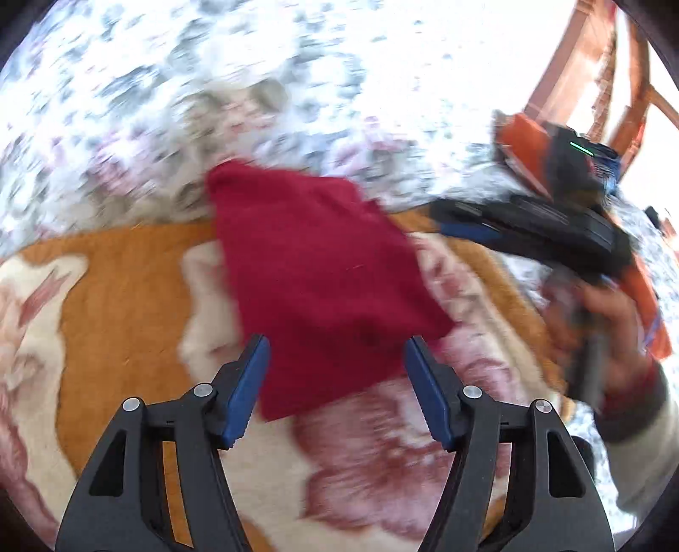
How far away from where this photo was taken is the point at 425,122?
375 millimetres

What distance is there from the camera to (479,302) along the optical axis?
33.9 centimetres

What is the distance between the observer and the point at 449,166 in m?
0.431

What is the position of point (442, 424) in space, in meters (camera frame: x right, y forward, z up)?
(0.032, 0.065, -0.044)

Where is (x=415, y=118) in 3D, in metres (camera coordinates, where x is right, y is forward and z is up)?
(0.132, 0.365, 0.267)

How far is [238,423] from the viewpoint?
69 mm

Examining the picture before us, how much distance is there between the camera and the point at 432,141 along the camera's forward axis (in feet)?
1.295

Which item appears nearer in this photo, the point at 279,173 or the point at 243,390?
the point at 243,390

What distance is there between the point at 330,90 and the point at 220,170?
18.6 cm

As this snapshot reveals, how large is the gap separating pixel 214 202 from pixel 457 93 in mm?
467

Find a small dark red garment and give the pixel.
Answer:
[322,271]

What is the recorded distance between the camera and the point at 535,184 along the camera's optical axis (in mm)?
407

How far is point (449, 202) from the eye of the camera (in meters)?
0.180

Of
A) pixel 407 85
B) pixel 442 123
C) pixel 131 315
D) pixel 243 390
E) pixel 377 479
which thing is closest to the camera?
pixel 243 390

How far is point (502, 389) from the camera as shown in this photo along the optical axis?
243 mm

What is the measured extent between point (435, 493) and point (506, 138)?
62.7 centimetres

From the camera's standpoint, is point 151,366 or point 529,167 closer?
point 151,366

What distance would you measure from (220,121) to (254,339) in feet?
0.881
